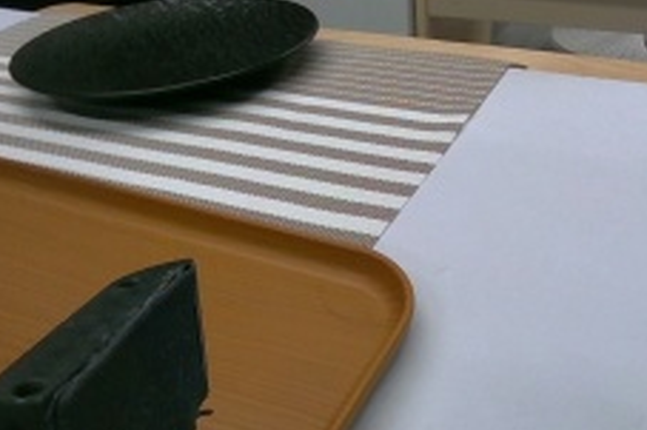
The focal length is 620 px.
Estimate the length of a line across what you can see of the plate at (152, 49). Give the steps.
True size ~ 20.1 cm
Opposite edges: (9, 67), (315, 28)
Apparent size = sqrt((315 - 9)**2 + (67 - 28)**2) = 308 px
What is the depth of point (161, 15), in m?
0.497
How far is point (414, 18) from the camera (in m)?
1.501
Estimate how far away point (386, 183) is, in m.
0.305
